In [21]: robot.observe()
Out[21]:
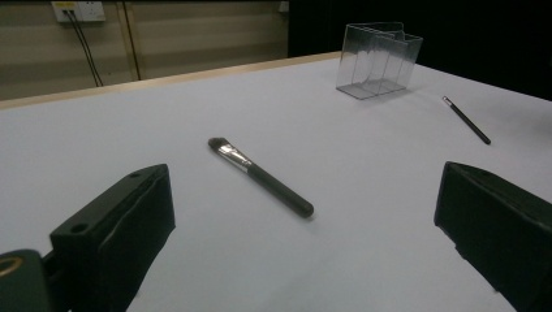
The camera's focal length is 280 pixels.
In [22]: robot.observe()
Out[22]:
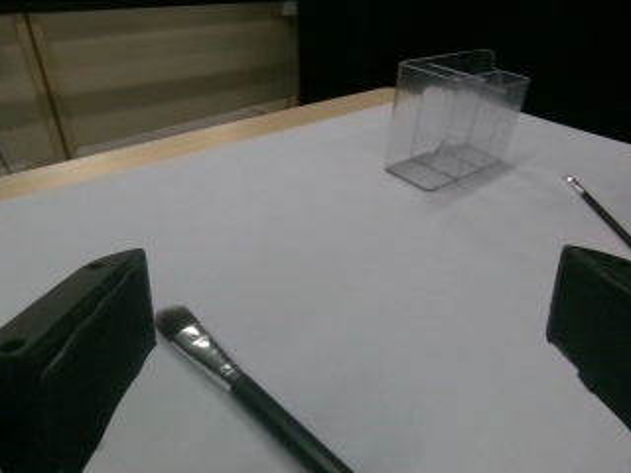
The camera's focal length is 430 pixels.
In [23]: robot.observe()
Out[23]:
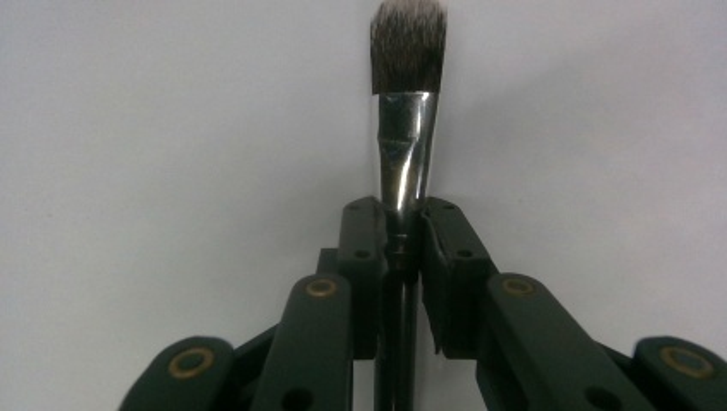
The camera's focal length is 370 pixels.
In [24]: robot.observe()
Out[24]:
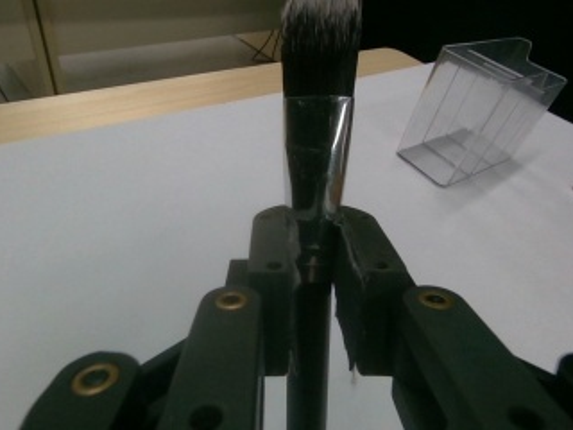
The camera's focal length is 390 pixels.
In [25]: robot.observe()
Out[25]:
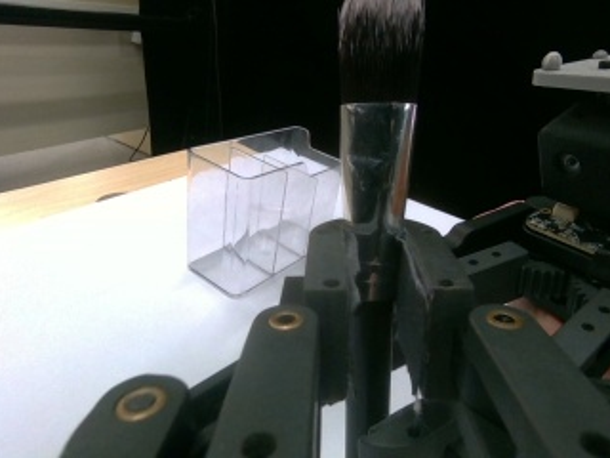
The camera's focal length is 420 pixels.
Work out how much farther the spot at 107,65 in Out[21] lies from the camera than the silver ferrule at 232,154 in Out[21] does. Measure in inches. Approximately 41.0 inches.
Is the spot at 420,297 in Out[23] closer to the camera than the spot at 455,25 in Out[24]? Yes.
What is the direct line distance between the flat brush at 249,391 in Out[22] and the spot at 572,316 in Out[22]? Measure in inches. Approximately 6.0 inches.
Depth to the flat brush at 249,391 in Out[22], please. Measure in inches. Approximately 7.9 inches.
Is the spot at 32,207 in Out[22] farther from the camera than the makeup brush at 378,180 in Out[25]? Yes.
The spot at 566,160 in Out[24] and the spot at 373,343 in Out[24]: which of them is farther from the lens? The spot at 566,160 in Out[24].
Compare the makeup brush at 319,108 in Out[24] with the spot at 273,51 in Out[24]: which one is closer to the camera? The makeup brush at 319,108 in Out[24].
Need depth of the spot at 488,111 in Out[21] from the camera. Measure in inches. Approximately 17.4 inches.
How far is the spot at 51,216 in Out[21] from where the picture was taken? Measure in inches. Approximately 8.4 inches.
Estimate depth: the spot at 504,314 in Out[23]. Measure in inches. Approximately 2.4 inches.
